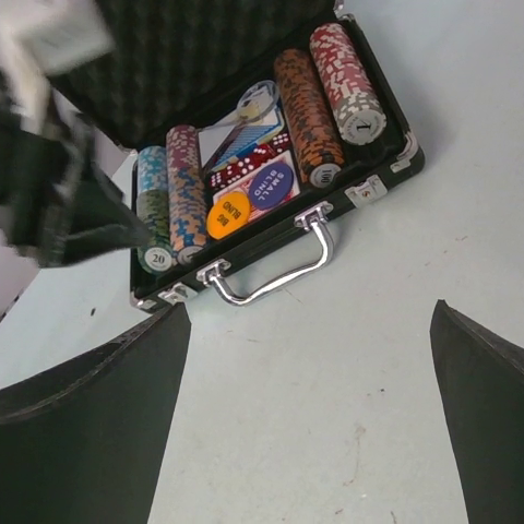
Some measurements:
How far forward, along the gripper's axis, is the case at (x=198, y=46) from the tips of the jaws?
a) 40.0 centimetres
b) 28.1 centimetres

a

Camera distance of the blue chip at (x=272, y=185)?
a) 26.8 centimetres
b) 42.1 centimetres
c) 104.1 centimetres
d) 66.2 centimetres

b

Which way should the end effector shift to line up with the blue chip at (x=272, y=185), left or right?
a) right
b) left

b

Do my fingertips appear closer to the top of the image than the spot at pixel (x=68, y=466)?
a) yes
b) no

a

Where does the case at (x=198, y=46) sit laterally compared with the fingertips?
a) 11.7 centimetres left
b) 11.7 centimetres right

a

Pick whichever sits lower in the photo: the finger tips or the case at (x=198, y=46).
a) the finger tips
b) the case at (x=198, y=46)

a

